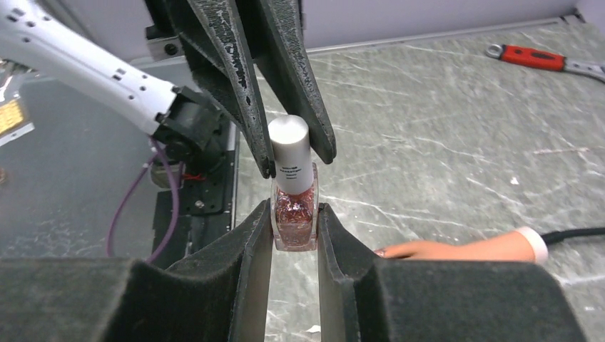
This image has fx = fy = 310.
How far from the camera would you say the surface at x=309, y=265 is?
17.3 in
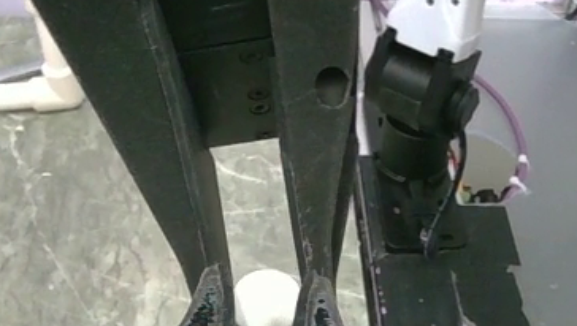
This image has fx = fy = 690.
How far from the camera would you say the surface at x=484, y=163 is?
25.7 in
